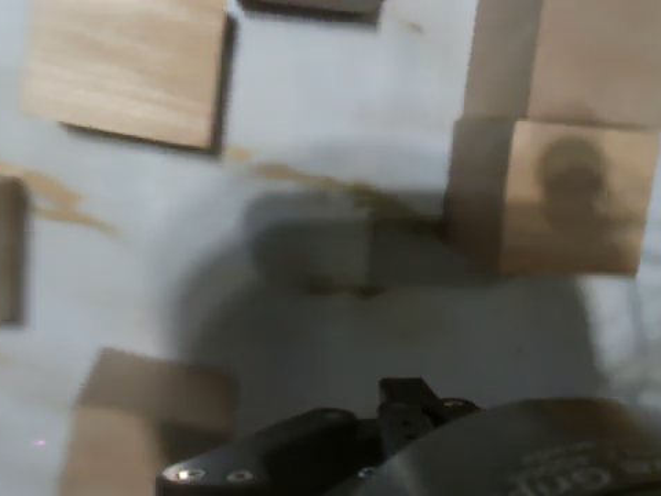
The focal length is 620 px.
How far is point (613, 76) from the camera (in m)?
0.225
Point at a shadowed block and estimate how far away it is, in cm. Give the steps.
Position in the image: (550, 190)
Edge pixels: (544, 271), (556, 124)
Size in pixels = sqrt((556 - 544)^2 + (271 - 124)^2) = 147 px
True size ≈ 5.5 cm
Depth = focal length * true size / size in pixels = 620 * 5.5 / 147 = 23.2 cm
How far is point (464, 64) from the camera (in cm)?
27.7
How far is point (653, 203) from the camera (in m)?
0.307
